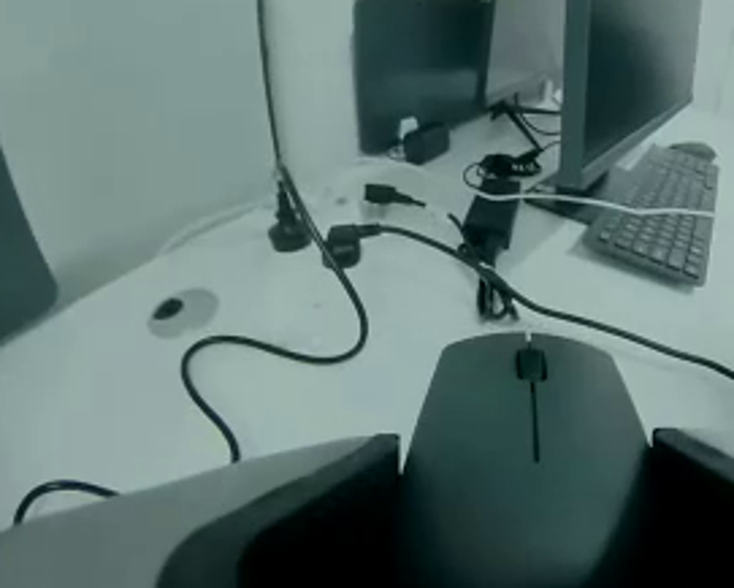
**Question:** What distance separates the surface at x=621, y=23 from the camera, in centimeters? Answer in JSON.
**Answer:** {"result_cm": 22.5}

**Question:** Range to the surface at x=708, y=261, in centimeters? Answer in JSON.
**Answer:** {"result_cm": 31.6}

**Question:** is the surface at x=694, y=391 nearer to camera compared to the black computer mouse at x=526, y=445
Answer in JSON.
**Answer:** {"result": false}

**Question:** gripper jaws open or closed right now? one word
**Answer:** Open

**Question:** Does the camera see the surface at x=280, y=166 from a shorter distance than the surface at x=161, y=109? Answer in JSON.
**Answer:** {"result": true}

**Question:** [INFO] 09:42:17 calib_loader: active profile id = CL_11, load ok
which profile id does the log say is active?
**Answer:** The active profile id is CL_11.

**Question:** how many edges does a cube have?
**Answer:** A cube has 12 edges.

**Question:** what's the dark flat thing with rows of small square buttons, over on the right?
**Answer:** a computer keyboard

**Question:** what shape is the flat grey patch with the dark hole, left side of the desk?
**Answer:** It's round, looking like an oval from this angle.

